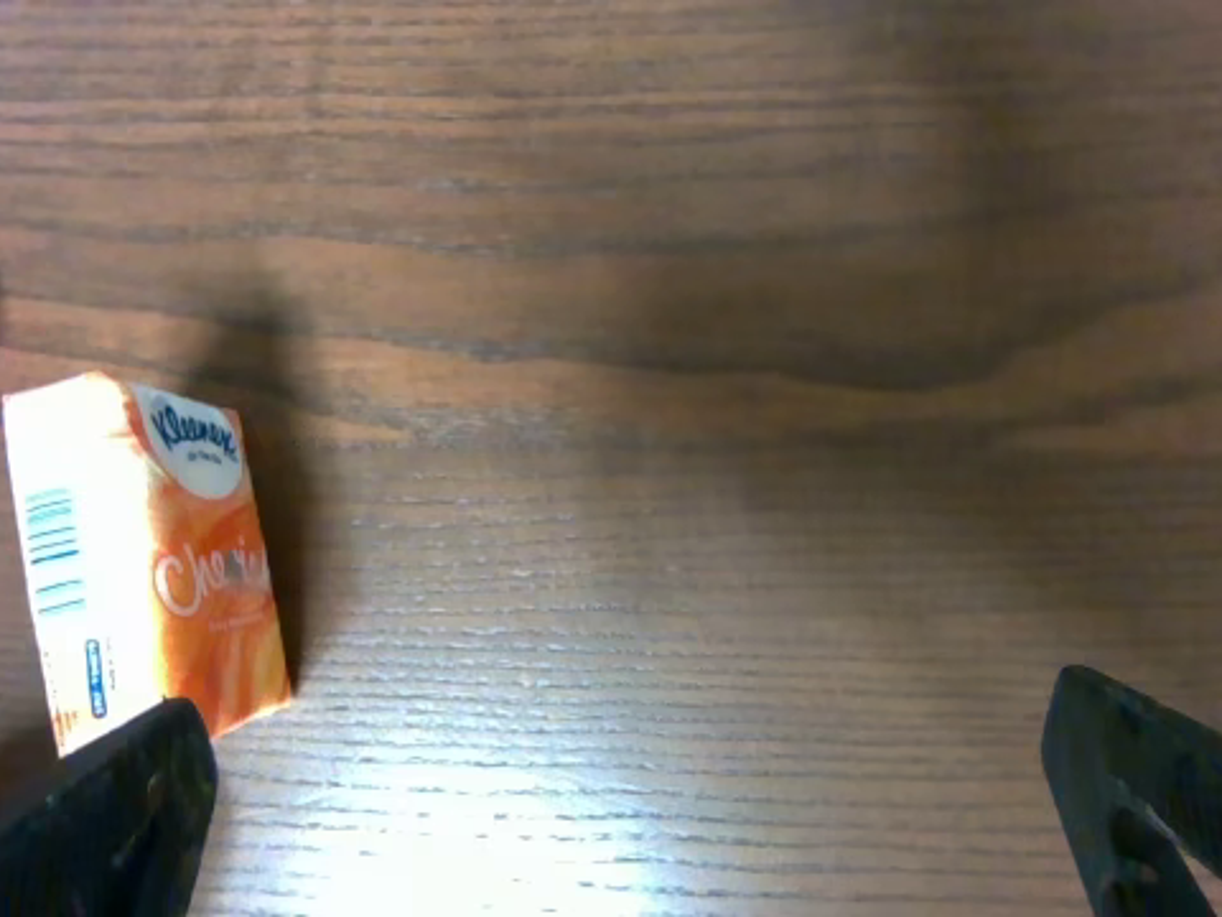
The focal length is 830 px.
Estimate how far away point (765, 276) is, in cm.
20.0
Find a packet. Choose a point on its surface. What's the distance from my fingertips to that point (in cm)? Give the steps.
Where the fingertips would meet: at (606, 758), depth ~ 9.5 cm
Packet: at (138, 518), depth ~ 15.5 cm
Ahead = object depth - fingertip depth = 15.5 - 9.5 = 6.0 cm
Right of the fingertips ~ -8.8 cm
Down from the fingertips ~ -2.3 cm
Straight-line distance = sqrt(ahead**2 + right**2 + down**2) = sqrt(6.0**2 + (-8.8)**2 + (-2.3)**2) = 10.9 cm
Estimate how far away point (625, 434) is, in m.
0.199
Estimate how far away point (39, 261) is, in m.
0.213
